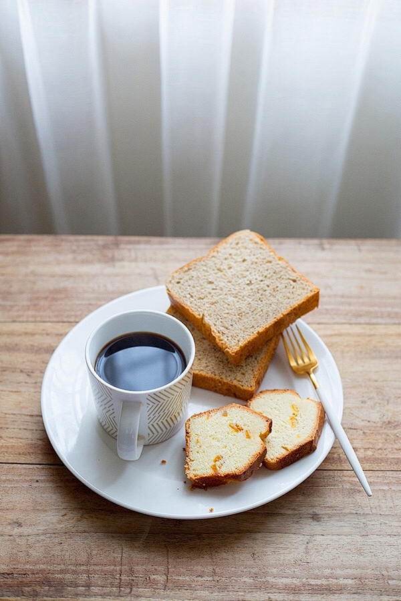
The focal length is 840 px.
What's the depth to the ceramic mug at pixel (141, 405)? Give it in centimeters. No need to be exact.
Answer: It's 64 cm away.
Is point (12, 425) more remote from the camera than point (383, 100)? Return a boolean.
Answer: false
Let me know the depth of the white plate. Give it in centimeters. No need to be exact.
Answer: It's roughly 66 cm from the lens.
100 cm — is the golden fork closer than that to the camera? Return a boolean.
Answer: true
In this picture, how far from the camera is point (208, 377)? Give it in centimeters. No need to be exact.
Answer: The depth is 73 cm.
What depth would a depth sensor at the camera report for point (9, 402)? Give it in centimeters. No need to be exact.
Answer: Roughly 73 cm from the viewpoint.
